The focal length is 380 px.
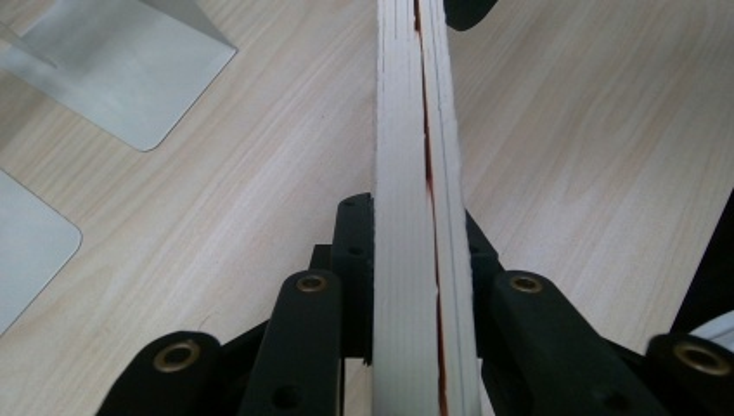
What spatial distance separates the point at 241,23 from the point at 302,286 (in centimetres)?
22.4

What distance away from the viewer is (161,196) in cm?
20.4

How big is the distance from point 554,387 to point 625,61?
0.239 meters

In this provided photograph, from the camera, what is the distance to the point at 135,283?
190mm

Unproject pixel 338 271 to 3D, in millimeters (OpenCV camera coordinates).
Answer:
(-6, 14, 82)

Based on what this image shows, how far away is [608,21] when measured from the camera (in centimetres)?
22.9

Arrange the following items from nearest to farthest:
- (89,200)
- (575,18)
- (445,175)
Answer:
(445,175) < (89,200) < (575,18)

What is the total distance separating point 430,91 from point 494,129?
132 mm

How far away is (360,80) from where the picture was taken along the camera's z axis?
223mm

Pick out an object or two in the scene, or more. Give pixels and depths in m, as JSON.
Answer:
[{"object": "book", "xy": [419, 200], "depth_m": 0.079}, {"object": "rack", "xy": [130, 65], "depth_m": 0.233}]

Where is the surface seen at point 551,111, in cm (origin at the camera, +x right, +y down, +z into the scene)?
(10.4, -5.5, 21.1)

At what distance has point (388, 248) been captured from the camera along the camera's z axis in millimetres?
75

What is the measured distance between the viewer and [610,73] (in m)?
0.218

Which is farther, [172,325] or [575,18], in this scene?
[575,18]

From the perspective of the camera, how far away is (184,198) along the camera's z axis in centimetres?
20.4

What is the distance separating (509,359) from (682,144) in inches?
8.16

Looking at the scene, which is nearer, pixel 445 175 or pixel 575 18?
pixel 445 175

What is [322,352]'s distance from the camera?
0.057 m
